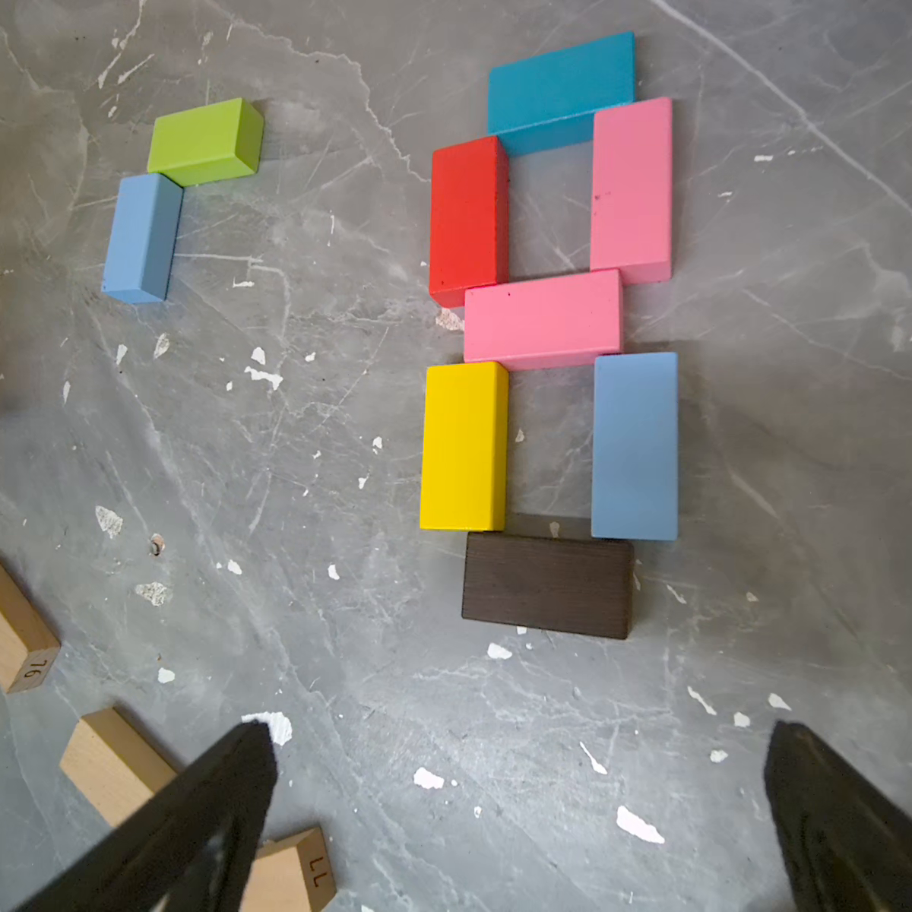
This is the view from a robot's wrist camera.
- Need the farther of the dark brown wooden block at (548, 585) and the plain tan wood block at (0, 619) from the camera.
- The plain tan wood block.
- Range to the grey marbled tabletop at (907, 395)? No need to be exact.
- 17cm.
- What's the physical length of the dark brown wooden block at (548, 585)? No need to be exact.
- 6cm.
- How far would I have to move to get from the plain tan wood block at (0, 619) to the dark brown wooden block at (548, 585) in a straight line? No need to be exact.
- 28cm.
